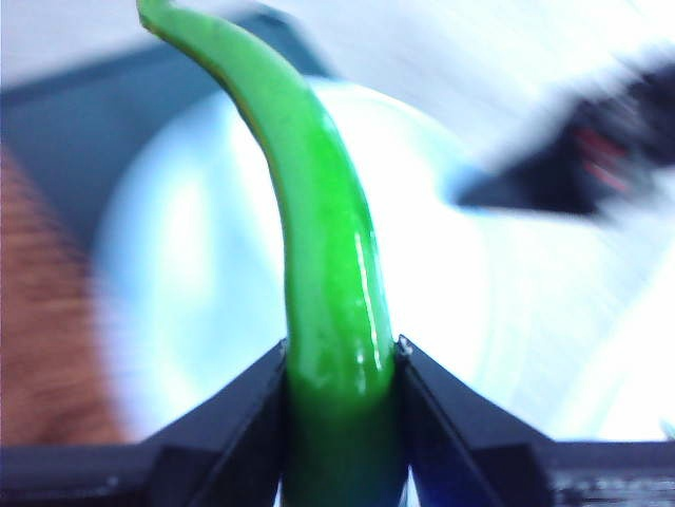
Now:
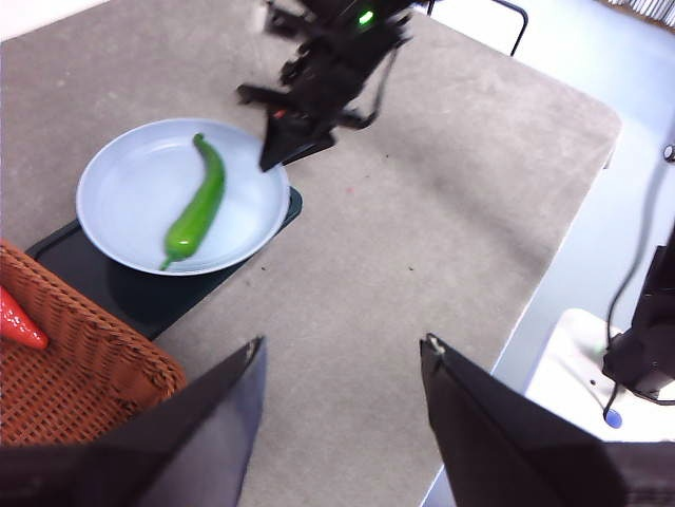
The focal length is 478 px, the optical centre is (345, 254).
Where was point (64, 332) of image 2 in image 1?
out of view
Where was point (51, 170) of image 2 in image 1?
out of view
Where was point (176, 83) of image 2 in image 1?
out of view
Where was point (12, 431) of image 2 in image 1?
out of view
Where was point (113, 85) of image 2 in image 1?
out of view
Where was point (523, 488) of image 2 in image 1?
on the gripper
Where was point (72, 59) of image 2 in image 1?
out of view
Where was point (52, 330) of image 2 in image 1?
out of view
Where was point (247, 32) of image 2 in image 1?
out of view
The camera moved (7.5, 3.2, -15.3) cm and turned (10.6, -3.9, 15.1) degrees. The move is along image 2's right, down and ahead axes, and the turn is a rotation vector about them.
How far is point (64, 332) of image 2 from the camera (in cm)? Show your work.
Match in image 1: out of view, so can't triangulate
Depth by eye ~ 41.7 cm
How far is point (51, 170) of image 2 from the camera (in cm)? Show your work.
Match in image 1: out of view, so can't triangulate
Depth by eye ~ 54.7 cm
